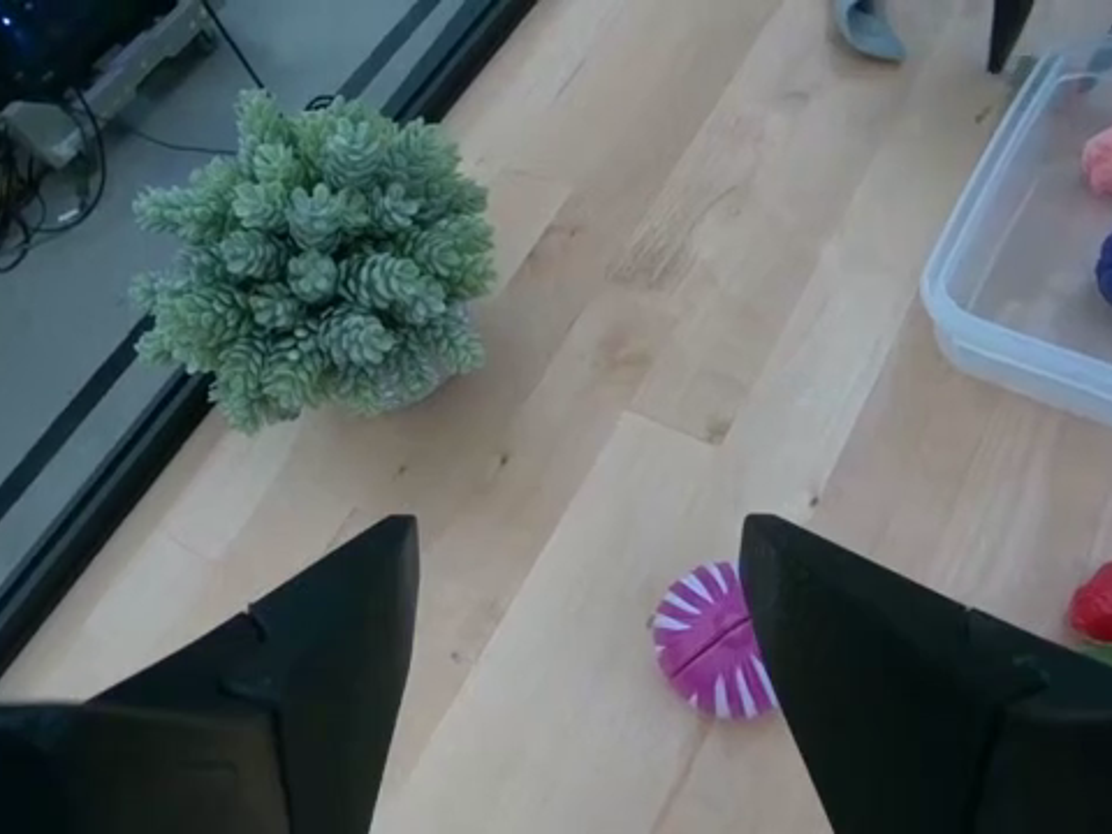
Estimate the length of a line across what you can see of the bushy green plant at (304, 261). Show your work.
Actual size ≈ 12.1 cm
Edges: (177, 261), (489, 261)
Size in pixels = 489 - 177 = 312 px
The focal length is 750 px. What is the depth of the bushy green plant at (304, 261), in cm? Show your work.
Distance = focal length * actual size / size in pixels = 750 * 12.1 / 312 = 29.1 cm
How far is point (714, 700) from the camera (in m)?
0.259
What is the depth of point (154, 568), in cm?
37.1
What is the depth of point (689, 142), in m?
0.418
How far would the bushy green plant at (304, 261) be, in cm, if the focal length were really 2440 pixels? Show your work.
Distance = focal length * actual size / size in pixels = 2440 * 12.1 / 312 = 94.6 cm
